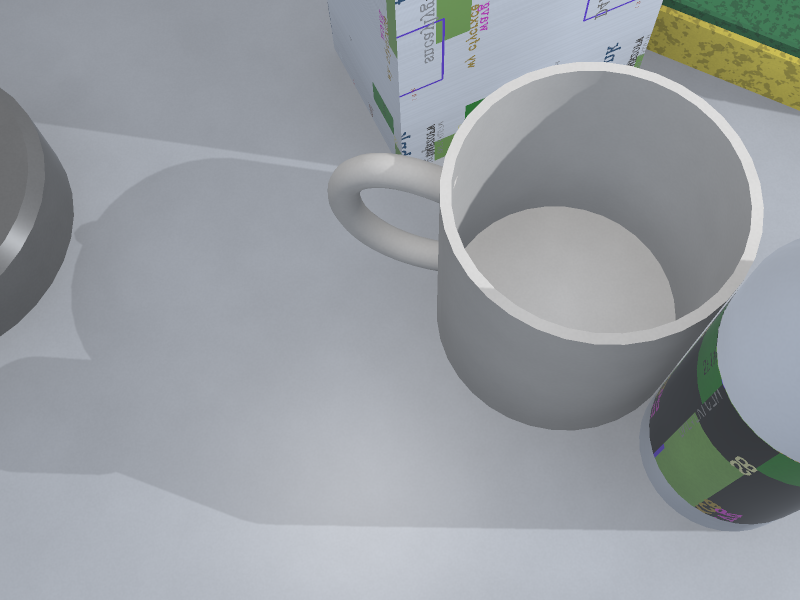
Estimate the distance between the camera and pixel (21, 266).
Pixel (21, 266) has a depth from the camera of 11.8 inches.

Work out which of pixel (795, 310) and the mug near (573, 237) is closer to the camera.
Of pixel (795, 310) and the mug near (573, 237), the shallower in depth is pixel (795, 310).

When you look at this photo, can you tell me which of the two, pixel (139, 223) or pixel (588, 93), is positioned farther away from the camera that took it?
As for pixel (139, 223) and pixel (588, 93), the farther away is pixel (139, 223).

How much distance separates the camera from pixel (366, 451)?
In this image, the depth of pixel (366, 451) is roughly 11.8 inches.

What is the Euclidean distance between the mug near (573, 237) and pixel (795, 310)?
As the crow flies, the mug near (573, 237) to pixel (795, 310) is 5.4 inches.

Please report the distance between the lens and pixel (249, 257).
In this image, the depth of pixel (249, 257) is roughly 12.9 inches.

How far is pixel (481, 89) from me, looking through this camera?
The camera sees pixel (481, 89) at a depth of 12.2 inches.

